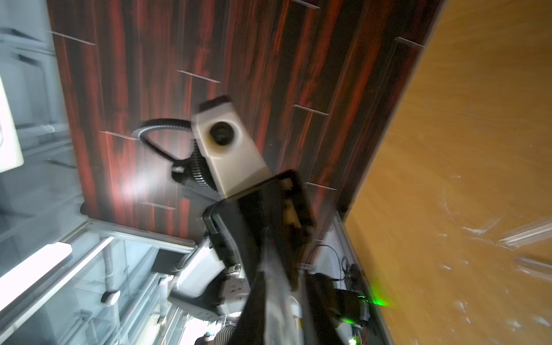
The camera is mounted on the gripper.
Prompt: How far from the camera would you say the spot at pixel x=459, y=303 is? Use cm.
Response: Looks like 27.4cm.

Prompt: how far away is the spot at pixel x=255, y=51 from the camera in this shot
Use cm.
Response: Estimated at 53.7cm.

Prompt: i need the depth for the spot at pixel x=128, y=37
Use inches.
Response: 20.8in.

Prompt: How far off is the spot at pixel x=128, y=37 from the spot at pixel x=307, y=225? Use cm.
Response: About 68.8cm, straight-line.

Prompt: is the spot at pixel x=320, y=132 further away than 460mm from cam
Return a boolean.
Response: true

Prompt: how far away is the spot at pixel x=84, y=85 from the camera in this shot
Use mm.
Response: Maybe 584mm.

